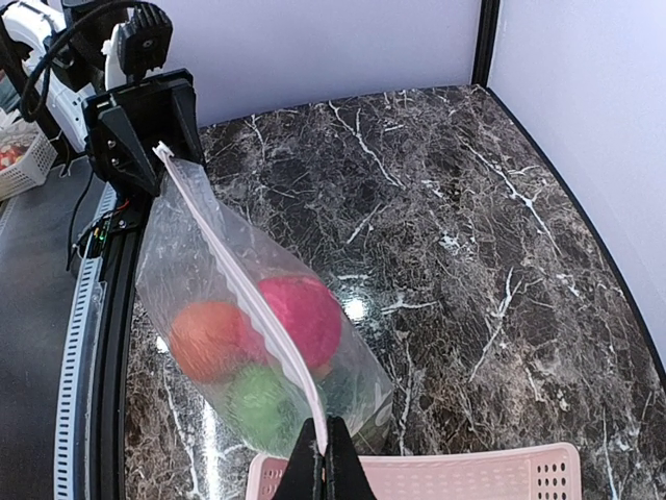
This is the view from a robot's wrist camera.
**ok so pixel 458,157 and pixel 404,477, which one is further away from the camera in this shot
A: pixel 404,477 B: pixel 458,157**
B: pixel 458,157

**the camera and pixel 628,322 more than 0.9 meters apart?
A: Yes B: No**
B: No

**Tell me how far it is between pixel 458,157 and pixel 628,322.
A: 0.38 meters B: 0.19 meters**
A: 0.38 meters

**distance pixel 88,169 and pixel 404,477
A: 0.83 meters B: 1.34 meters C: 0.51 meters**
A: 0.83 meters

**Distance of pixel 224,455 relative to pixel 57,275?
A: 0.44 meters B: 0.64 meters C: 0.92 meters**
A: 0.44 meters

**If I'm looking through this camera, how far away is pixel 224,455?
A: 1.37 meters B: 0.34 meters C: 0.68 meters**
B: 0.34 meters

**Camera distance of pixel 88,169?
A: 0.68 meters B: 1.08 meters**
A: 0.68 meters

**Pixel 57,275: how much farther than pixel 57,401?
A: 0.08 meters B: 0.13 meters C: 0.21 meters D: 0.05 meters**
B: 0.13 meters

